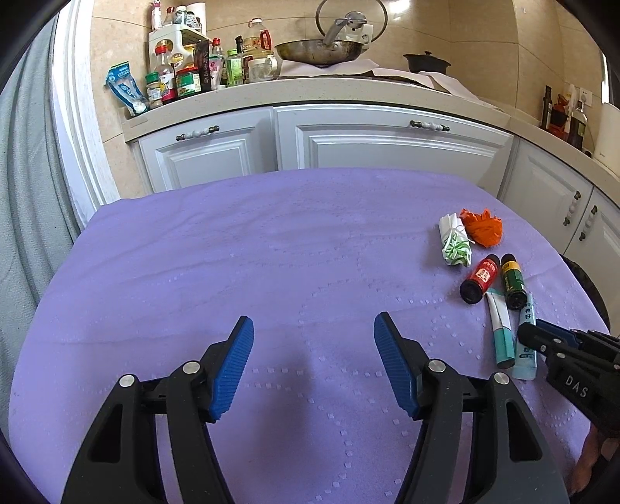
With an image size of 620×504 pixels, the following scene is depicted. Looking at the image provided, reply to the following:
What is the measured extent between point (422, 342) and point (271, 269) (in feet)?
0.47

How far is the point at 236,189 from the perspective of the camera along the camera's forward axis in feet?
1.11

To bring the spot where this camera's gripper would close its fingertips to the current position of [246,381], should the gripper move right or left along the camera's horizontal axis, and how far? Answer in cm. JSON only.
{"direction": "left", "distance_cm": 4.4}

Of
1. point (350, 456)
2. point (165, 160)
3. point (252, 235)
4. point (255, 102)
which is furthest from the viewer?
point (165, 160)

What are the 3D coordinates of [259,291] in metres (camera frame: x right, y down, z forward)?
(-0.046, 0.026, 0.197)

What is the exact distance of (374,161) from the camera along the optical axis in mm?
565

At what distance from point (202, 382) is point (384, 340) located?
0.08m

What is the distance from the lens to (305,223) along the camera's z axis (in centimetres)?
26.9

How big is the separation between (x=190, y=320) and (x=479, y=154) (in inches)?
32.80

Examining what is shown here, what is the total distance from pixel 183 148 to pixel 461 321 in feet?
2.22

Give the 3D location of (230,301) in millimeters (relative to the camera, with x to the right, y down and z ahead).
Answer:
(-69, 34, 189)

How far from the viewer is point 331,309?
181mm

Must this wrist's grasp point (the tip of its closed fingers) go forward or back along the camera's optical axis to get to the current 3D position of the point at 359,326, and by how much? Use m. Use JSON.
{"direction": "forward", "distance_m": 0.038}

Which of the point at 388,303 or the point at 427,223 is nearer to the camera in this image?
the point at 388,303

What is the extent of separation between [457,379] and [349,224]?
21.9 centimetres

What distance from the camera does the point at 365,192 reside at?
325 millimetres

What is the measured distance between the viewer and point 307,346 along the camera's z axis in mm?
158

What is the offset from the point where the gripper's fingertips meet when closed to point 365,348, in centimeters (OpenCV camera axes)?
(3.6, 2.6, 2.4)

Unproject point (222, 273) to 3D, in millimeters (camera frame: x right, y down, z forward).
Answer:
(-86, 12, 214)

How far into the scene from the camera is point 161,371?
138 millimetres

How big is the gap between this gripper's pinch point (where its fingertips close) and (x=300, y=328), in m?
0.04

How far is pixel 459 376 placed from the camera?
65 mm

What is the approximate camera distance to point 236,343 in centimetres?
9.3

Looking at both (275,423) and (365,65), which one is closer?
(275,423)

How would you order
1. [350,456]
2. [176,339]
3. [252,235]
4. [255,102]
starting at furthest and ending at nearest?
[255,102] > [252,235] > [176,339] > [350,456]

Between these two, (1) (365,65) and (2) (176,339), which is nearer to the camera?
(2) (176,339)

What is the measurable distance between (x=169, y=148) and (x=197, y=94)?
0.556ft
